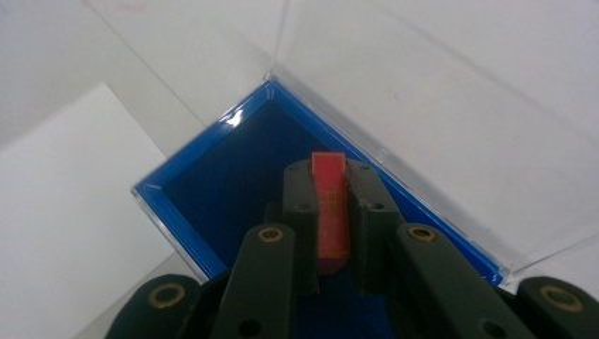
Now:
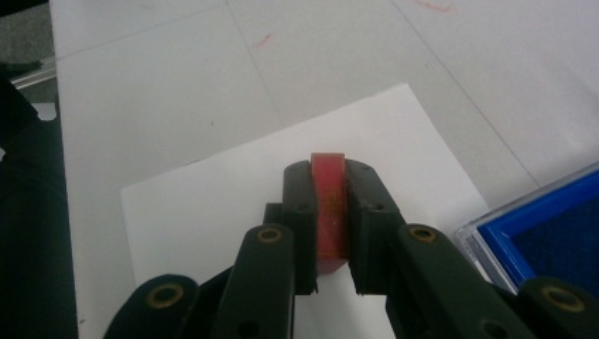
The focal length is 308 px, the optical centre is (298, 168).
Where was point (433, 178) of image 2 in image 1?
[129, 159]
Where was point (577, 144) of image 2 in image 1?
[247, 92]
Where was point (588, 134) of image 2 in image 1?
[255, 82]
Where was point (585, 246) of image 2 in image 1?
[219, 174]
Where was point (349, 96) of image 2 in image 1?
[54, 109]
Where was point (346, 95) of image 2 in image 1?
[51, 109]
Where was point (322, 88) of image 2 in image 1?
[27, 109]
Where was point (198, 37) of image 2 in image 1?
out of view
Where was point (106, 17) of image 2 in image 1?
out of view
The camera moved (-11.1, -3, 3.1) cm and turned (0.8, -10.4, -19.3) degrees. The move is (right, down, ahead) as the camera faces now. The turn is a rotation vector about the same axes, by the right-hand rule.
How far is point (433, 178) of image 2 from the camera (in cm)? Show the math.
Same point in image 1: (129, 159)
Lens distortion: small
With the camera's turn undone = (129, 159) rotated by (-0.8, 10.4, 19.3) degrees = (206, 121)
Shift in x = 206 - 433 = -227 px
Pixels from centre = 206 - 298 = -92 px
Depth = (focal length * move right - pixels from centre * move ahead) / shift = (308 * (-11.1) - (-92) * 3.1) / (-227) = (-3418.8 - (-285.2)) / (-227) = -3133.6 / (-227) = 13.8 cm
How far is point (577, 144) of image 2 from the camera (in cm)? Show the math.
Same point in image 1: (247, 92)
Lens distortion: small
With the camera's turn undone = (247, 92) rotated by (-0.8, 10.4, 19.3) degrees = (329, 94)
Shift in x = 329 - 577 = -248 px
Pixels from centre = 329 - 298 = 31 px
Depth = (focal length * move right - pixels from centre * move ahead) / shift = (308 * (-11.1) - 31 * 3.1) / (-248) = (-3418.8 - 96.1) / (-248) = -3514.9 / (-248) = 14.2 cm
